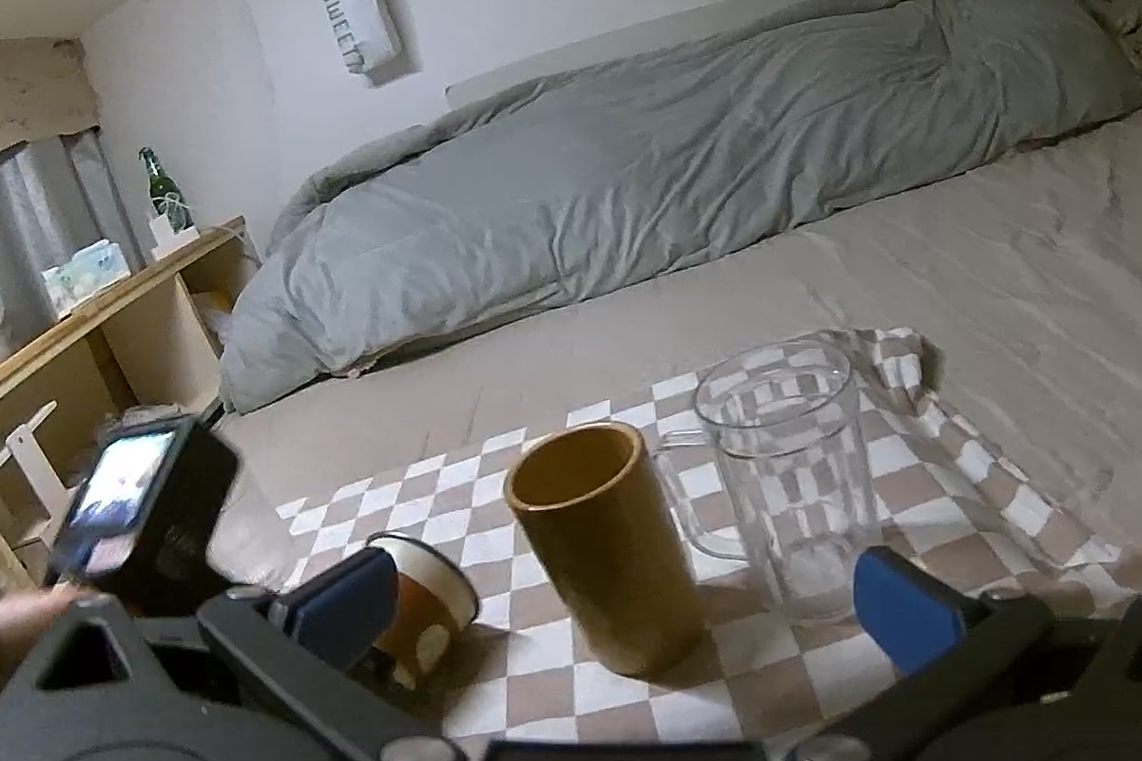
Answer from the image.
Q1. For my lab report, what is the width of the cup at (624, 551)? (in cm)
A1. about 6.4 cm

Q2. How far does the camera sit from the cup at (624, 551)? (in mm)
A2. about 317 mm

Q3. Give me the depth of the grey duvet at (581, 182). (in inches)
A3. about 45.9 in

